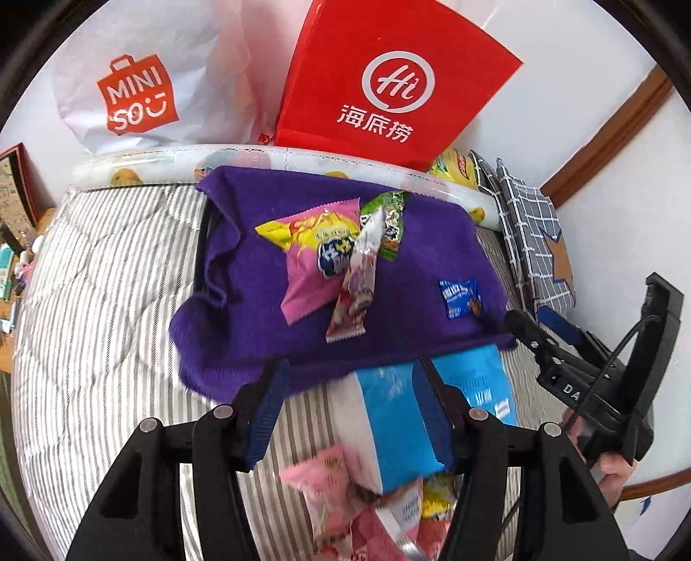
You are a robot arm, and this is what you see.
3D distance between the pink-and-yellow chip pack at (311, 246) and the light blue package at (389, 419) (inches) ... 5.2
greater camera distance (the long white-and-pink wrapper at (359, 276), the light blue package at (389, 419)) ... long white-and-pink wrapper
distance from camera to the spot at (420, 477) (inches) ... 5.6
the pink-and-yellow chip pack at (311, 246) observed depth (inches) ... 7.5
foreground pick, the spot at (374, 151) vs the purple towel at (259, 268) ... purple towel at (259, 268)
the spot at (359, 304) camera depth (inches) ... 8.2
